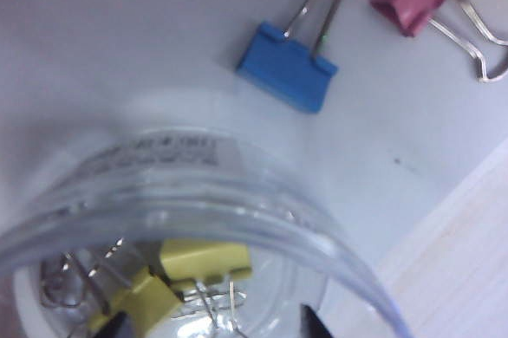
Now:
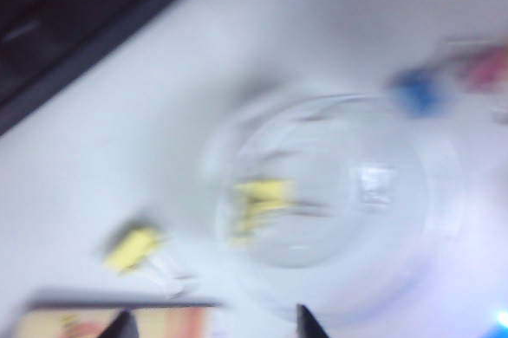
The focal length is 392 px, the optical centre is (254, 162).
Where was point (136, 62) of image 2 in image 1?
out of view
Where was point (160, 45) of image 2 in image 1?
out of view
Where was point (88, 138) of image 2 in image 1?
out of view
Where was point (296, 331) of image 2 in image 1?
out of view
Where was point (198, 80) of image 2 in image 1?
out of view
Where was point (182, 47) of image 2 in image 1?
out of view
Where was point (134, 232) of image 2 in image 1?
out of view
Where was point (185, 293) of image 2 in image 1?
out of view
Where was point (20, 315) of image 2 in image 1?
out of view
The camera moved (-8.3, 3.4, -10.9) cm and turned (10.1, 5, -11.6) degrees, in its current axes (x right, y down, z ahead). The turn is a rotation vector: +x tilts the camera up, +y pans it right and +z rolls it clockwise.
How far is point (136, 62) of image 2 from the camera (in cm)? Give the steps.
Match in image 1: out of view, so can't triangulate
Estimated depth ≈ 20.4 cm
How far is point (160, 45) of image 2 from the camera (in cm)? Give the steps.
Match in image 1: out of view, so can't triangulate
Estimated depth ≈ 20.4 cm
